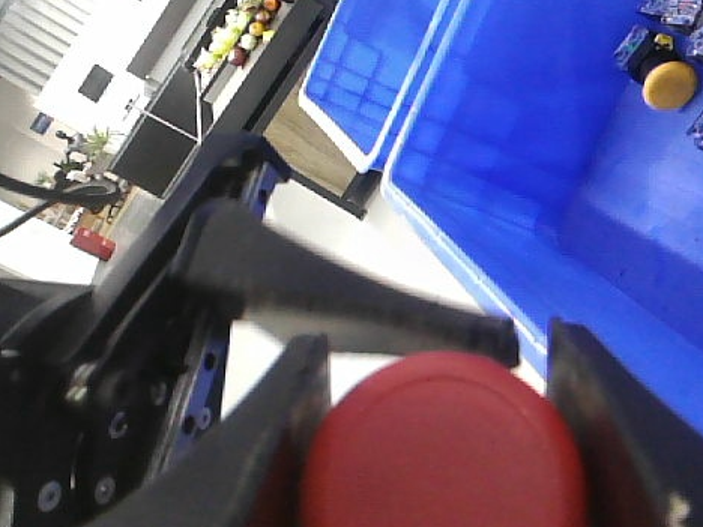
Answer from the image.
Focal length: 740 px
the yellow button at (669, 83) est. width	1.5 inches
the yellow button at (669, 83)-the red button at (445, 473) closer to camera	The red button
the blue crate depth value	23.8 inches
